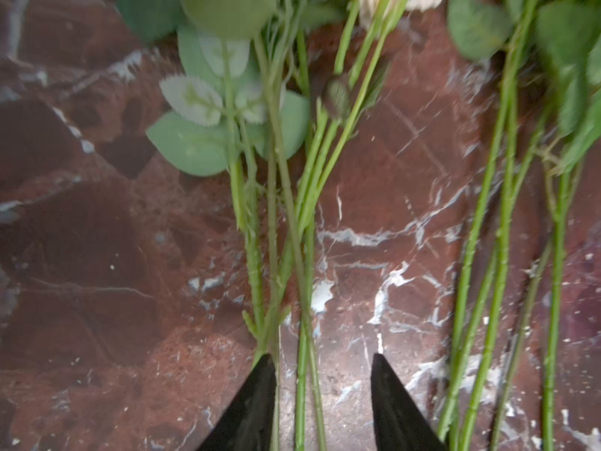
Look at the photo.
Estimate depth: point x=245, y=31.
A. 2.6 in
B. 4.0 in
B. 4.0 in
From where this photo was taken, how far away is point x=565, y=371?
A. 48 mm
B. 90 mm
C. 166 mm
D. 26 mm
C. 166 mm
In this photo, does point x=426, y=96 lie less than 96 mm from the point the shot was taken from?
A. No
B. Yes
A. No
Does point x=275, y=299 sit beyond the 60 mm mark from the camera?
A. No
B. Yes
B. Yes
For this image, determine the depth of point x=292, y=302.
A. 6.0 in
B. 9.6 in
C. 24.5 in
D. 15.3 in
A. 6.0 in
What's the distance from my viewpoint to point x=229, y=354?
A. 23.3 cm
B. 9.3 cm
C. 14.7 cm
C. 14.7 cm
